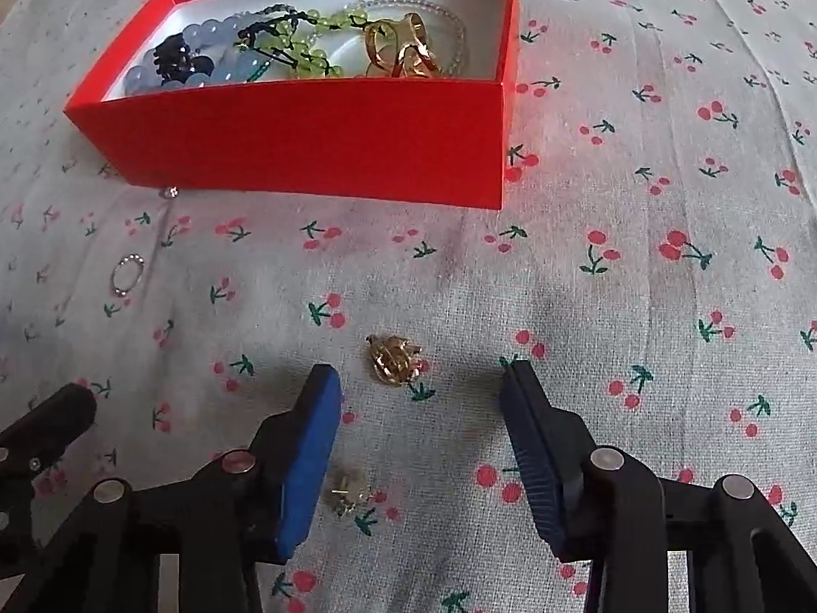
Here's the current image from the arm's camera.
Q1. Is the gold charm broader than 0.035 metres?
A: Yes
B: No
A1. B

Q2. Tell me whether the pale gold earring needs to go down or up in the image to reach the gold charm.
A: down
B: up
A2. B

